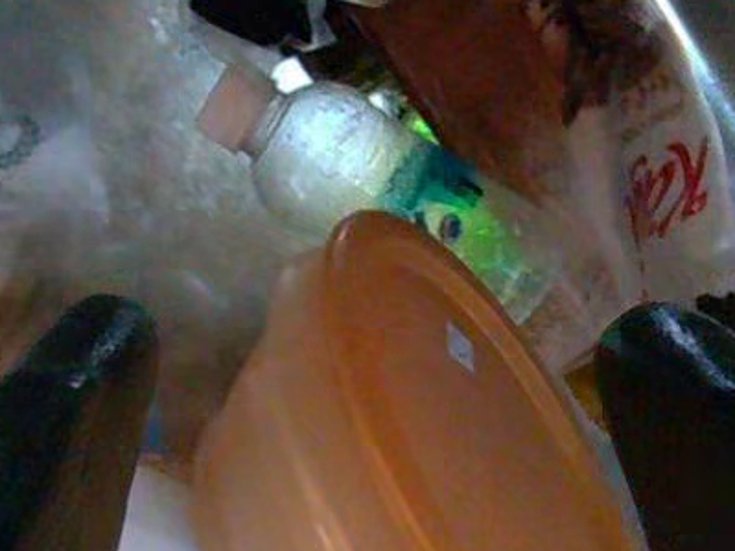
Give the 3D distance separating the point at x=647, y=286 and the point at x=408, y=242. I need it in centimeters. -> around 15.9 centimeters
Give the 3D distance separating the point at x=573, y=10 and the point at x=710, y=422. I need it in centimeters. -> around 24.6 centimeters
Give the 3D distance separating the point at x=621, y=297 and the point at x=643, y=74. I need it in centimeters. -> around 9.3 centimeters
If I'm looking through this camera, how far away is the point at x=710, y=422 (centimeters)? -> around 7.8 centimeters
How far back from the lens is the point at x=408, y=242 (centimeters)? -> around 20.7 centimeters
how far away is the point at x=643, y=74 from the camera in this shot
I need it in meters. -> around 0.319 meters
